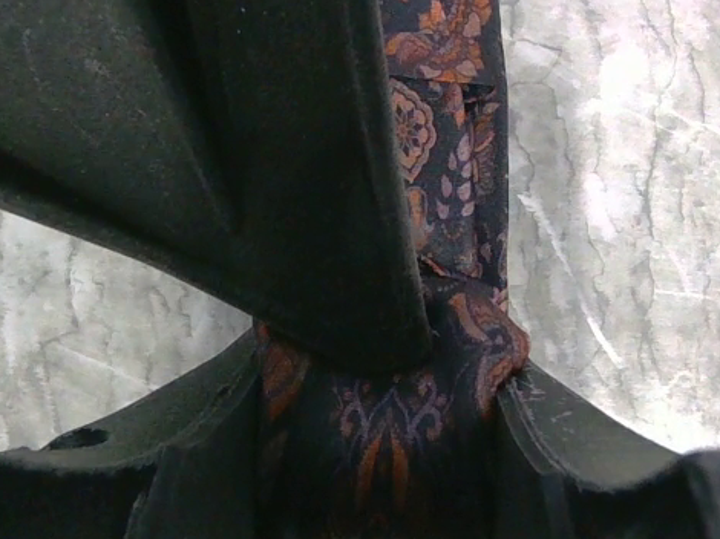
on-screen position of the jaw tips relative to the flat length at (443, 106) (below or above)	below
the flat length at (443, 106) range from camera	0.118 meters
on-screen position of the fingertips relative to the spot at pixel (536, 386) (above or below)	above
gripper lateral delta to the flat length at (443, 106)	right 0.010 meters
